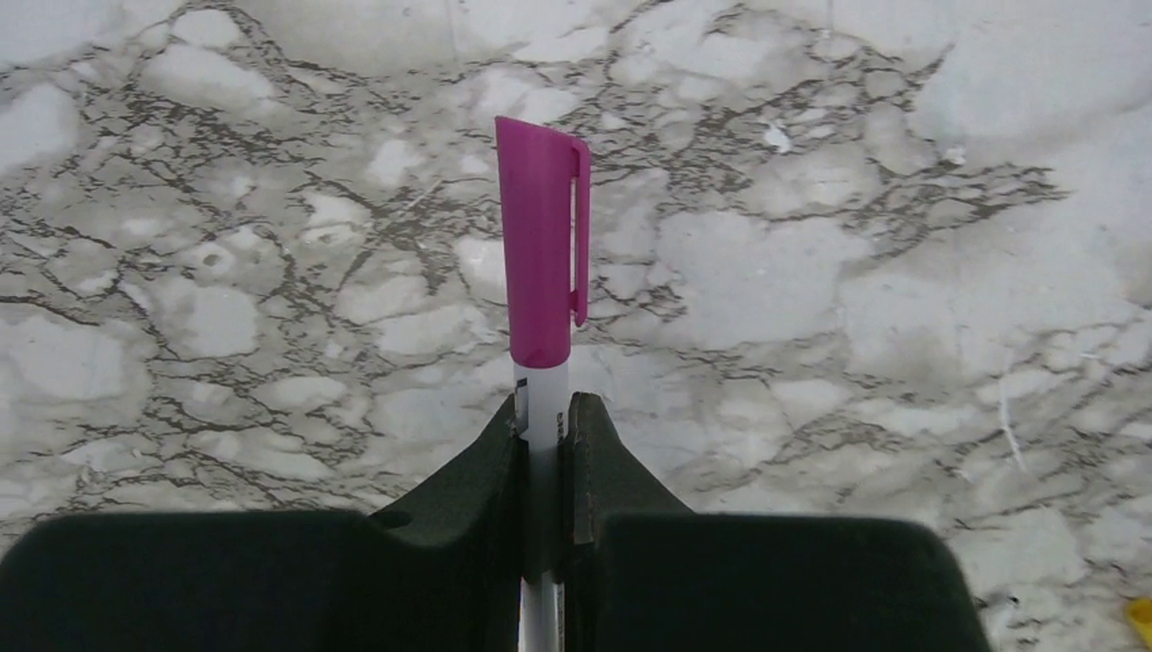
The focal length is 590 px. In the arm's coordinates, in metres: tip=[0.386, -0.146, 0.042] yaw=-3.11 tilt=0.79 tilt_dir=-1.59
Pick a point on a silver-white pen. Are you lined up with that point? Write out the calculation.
Silver-white pen: at (548, 394)
Where the gripper would land if lowered vertically: (551, 386)
Error right in the image: about -0.002 m
Error up in the image: about 0.011 m
Image right, in the arm's axes = (cos(yaw), sin(yaw)) = (cos(-3.11), sin(-3.11)) = (-1.000, -0.032)
Image up, in the arm's axes = (-sin(yaw), cos(yaw)) = (0.032, -1.000)
Move = error right * image right + error up * image up = -0.002 * (-1.000, -0.032) + 0.011 * (0.032, -1.000) = (0.002, -0.011) m
Target = tip + move = (0.386, -0.146) + (0.002, -0.011) = (0.388, -0.157) m
Length of the move = sqrt(0.002^2 + (-0.011)^2) = 0.011 m
Lined up (within 0.02 m)? 0.011 < 0.02, so yes
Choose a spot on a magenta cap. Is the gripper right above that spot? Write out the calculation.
Magenta cap: at (541, 260)
Where the gripper would land if lowered vertically: (551, 386)
Error right in the image: about -0.003 m
Error up in the image: about 0.035 m
Image right, in the arm's axes = (cos(yaw), sin(yaw)) = (cos(-3.11), sin(-3.11)) = (-1.000, -0.032)
Image up, in the arm's axes = (-sin(yaw), cos(yaw)) = (0.032, -1.000)
Move = error right * image right + error up * image up = -0.003 * (-1.000, -0.032) + 0.035 * (0.032, -1.000) = (0.004, -0.035) m
Target = tip + move = (0.386, -0.146) + (0.004, -0.035) = (0.390, -0.181) m
Length of the move = sqrt(0.004^2 + (-0.035)^2) = 0.035 m
Lined up (within 0.02 m)? 0.035 >= 0.02, so no
